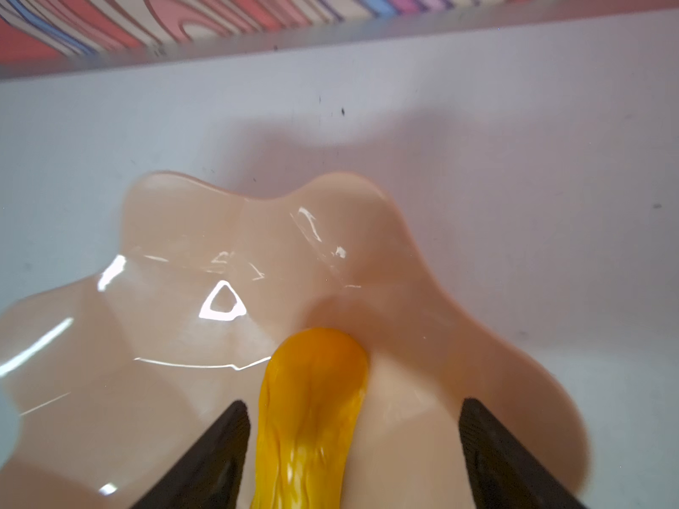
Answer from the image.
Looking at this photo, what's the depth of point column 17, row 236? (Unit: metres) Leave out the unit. 0.249
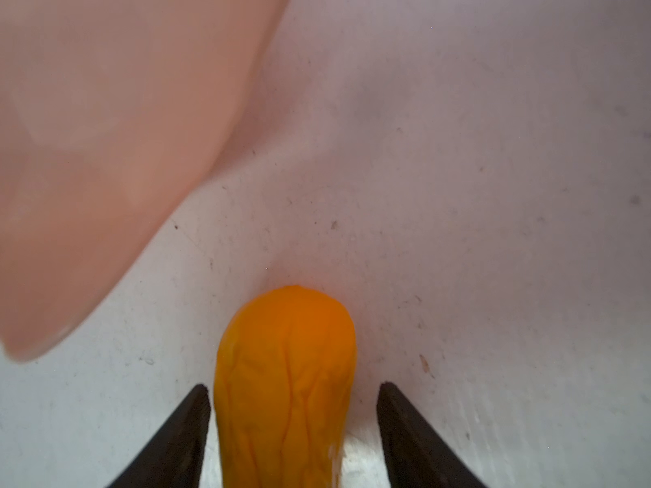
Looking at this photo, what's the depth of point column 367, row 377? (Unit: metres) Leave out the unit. 0.113
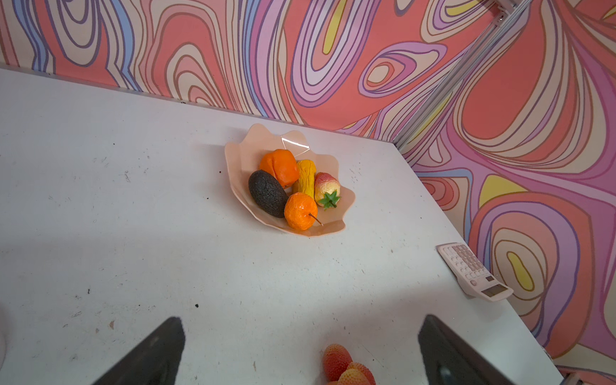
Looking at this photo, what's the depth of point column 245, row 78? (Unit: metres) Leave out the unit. 0.570
